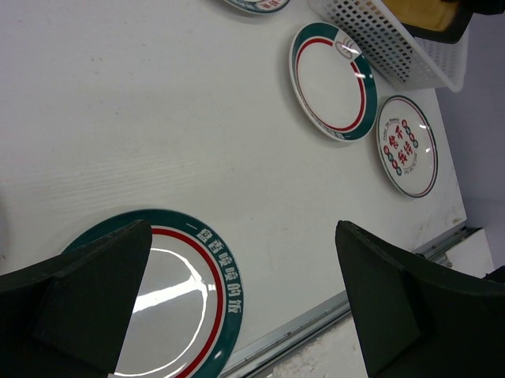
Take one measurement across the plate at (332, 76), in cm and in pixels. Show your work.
Real size ≈ 19.2 cm
Edge pixels: (305, 26), (361, 137)
Size in the image = √((361 − 305)² + (137 − 26)²) = 124 px
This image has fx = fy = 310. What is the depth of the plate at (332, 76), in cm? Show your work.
Depth = focal length × real size ÷ size in the image = 310 × 19.2 ÷ 124 = 48.0 cm
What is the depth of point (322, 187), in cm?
45.8
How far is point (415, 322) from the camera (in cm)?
7.8
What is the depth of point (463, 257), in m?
0.66
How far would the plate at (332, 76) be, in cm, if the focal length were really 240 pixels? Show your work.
Depth = focal length × real size ÷ size in the image = 240 × 19.2 ÷ 124 = 37.2 cm
